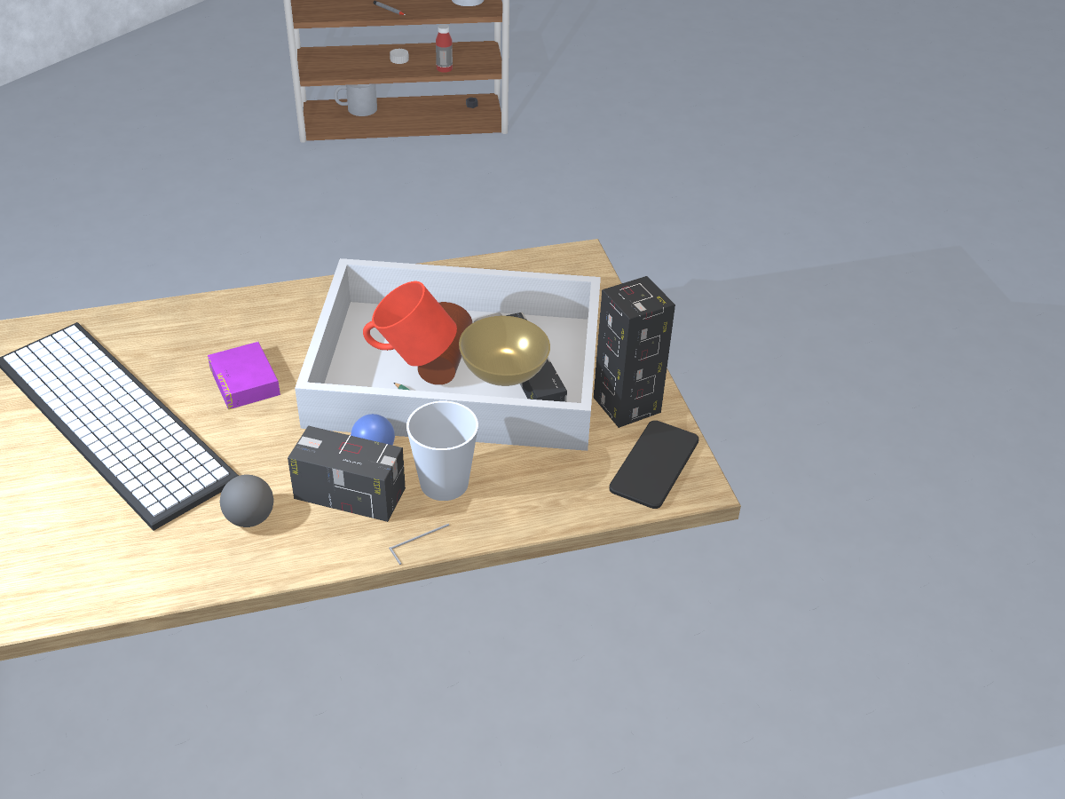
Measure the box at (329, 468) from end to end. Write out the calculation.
Real span ≈ 15.5 cm
Opposite edges: (287, 458), (405, 487)
Apparent span = sqrt((405 - 287)^2 + (487 - 458)^2) = 122 px
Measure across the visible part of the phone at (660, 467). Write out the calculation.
Real span ≈ 7.4 cm
Opposite edges: (631, 450), (677, 477)
Apparent span = sqrt((677 - 631)^2 + (477 - 450)^2) = 53 px
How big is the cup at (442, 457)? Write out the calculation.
Real span ≈ 12.8 cm
Opposite edges: (442, 401), (442, 500)
Apparent span = 500 - 401 = 99 px
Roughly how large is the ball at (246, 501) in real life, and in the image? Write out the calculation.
Real span ≈ 6.5 cm
Opposite edges: (220, 501), (273, 501)
Apparent span = 273 - 220 = 53 px
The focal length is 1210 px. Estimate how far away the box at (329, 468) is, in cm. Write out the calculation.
Distance = focal length * real span / apparent span = 1210 * 15.5 / 122 = 153.7 cm
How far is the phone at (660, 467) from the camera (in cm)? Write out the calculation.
Distance = focal length * real span / apparent span = 1210 * 7.4 / 53 = 168.9 cm
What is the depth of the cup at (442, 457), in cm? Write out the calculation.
Distance = focal length * real span / apparent span = 1210 * 12.8 / 99 = 156.4 cm
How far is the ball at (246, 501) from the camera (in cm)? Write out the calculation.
Distance = focal length * real span / apparent span = 1210 * 6.5 / 53 = 148.4 cm
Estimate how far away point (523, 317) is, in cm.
181.7
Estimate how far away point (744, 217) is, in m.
3.18
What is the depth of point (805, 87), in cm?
371.7
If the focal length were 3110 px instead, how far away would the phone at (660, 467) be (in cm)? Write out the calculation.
Distance = focal length * real span / apparent span = 3110 * 7.4 / 53 = 434.2 cm
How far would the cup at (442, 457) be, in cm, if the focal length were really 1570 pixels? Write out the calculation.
Distance = focal length * real span / apparent span = 1570 * 12.8 / 99 = 203.0 cm
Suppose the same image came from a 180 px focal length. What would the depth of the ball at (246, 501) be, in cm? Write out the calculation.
Distance = focal length * real span / apparent span = 180 * 6.5 / 53 = 22.1 cm
